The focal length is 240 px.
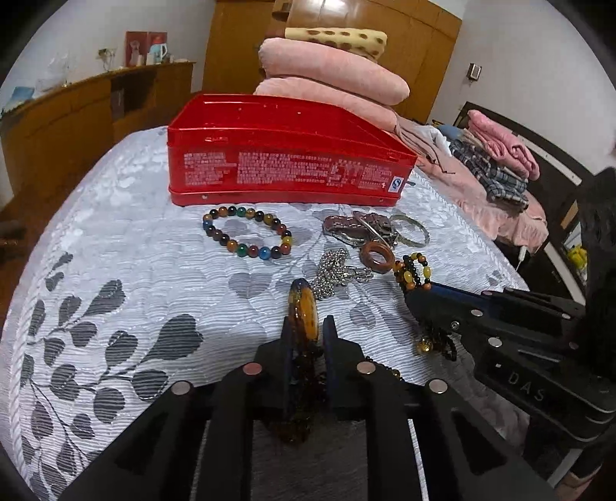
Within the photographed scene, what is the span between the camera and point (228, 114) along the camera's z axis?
0.311m

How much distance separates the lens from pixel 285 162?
0.182 m

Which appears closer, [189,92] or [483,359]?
[483,359]

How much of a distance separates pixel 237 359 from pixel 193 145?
0.150m

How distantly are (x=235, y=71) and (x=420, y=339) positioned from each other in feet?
13.336

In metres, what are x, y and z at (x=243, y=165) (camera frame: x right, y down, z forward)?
(-0.052, -0.077, 0.173)

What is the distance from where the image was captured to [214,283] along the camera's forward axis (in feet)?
0.448

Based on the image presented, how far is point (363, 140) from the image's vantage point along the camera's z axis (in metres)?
0.313

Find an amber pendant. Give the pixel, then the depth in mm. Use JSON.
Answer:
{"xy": [304, 308], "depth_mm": 116}

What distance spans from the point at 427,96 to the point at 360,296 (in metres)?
3.757

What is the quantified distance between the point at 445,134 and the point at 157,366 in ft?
7.936

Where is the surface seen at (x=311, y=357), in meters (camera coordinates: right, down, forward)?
(0.002, 0.046, 0.108)

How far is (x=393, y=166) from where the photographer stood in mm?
217

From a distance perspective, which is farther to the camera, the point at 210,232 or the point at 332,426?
the point at 210,232

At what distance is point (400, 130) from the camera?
2.895 feet

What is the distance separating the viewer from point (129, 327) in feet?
0.329

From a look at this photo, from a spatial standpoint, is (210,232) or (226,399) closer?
(226,399)

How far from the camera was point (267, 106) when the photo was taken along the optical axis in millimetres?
323
